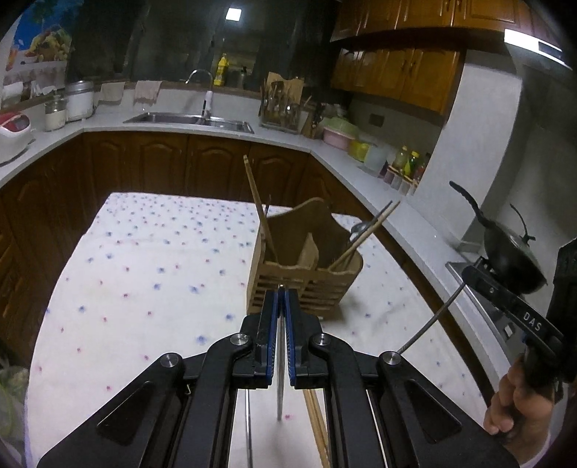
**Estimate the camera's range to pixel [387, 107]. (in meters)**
1.396 meters.

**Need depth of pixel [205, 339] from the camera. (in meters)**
Close to 0.280 meters.

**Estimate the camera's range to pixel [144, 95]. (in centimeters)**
It's 120.7 centimeters away.

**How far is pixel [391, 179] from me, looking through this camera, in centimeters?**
Estimated at 112.3 centimeters.

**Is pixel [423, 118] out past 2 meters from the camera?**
no

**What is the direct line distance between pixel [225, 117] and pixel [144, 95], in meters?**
It's about 0.688 meters.

